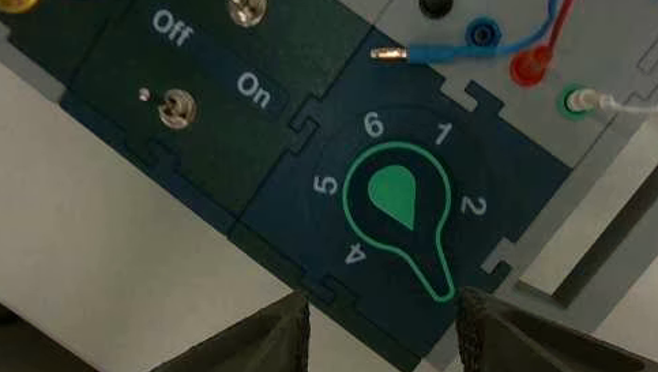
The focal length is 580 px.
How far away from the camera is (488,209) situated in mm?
235

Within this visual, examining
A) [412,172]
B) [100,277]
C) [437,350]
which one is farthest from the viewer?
[100,277]

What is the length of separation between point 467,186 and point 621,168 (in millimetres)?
117

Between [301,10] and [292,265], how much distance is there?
0.108 m

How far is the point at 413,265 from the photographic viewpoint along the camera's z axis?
0.221 meters

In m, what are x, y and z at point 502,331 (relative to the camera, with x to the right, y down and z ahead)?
(0.033, 0.028, 0.109)

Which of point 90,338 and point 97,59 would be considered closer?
point 97,59

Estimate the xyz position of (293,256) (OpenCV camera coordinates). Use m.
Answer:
(-0.015, 0.031, 0.251)

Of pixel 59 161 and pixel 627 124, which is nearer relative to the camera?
pixel 627 124

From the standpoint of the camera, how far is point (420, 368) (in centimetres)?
32.9

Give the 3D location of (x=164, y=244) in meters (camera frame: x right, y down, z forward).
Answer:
(-0.100, 0.036, 0.356)

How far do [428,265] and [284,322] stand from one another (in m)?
0.115

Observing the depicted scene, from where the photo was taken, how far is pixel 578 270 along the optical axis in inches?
9.36

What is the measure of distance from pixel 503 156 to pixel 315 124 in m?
0.079

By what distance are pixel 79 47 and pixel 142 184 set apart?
10.9 centimetres

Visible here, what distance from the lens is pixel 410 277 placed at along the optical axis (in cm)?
24.2

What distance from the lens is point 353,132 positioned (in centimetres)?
24.4

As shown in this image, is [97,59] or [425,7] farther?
[97,59]

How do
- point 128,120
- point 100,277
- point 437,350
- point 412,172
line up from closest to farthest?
point 412,172 → point 437,350 → point 128,120 → point 100,277

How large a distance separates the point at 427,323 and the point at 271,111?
11.2 centimetres

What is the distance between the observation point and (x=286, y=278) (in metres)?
0.253

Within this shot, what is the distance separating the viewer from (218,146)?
257 millimetres

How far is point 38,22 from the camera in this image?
0.890 feet
